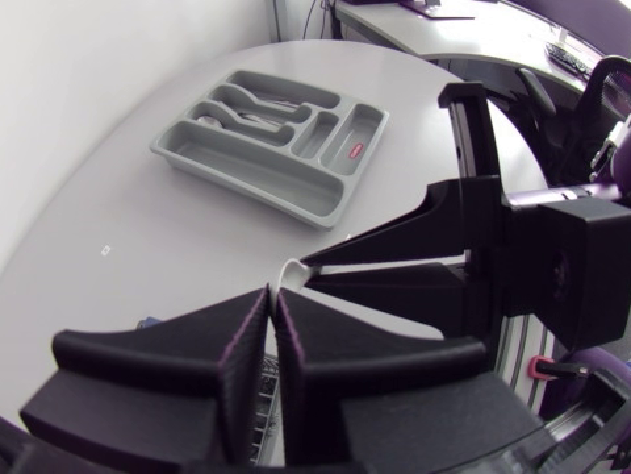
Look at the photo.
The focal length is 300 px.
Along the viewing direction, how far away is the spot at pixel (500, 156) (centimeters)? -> Approx. 50.8 cm.
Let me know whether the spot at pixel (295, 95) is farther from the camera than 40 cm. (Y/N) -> Y.
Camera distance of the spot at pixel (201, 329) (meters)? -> Approx. 0.060 m.
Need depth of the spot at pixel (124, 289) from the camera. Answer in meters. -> Approx. 0.382 m.
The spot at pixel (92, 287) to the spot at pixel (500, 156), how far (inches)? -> Approx. 31.0 in.
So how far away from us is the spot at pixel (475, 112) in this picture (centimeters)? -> Approx. 11.6 cm.
